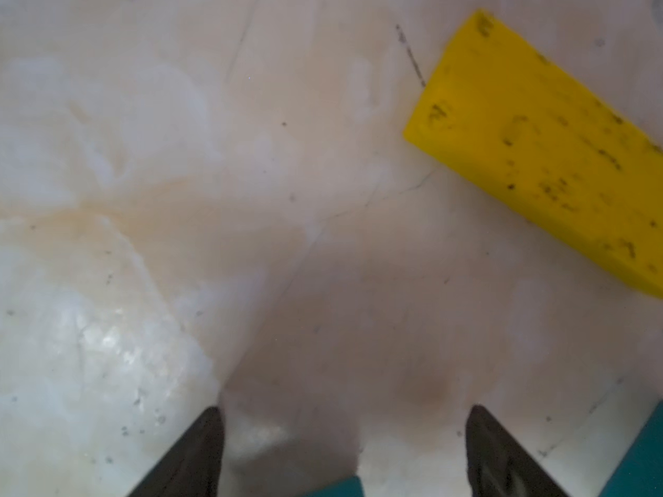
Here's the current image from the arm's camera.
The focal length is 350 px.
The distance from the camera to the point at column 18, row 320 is 9.3 cm.
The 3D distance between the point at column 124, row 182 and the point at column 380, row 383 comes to 8.8 cm.
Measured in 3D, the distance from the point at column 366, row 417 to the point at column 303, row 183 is 6.8 cm.
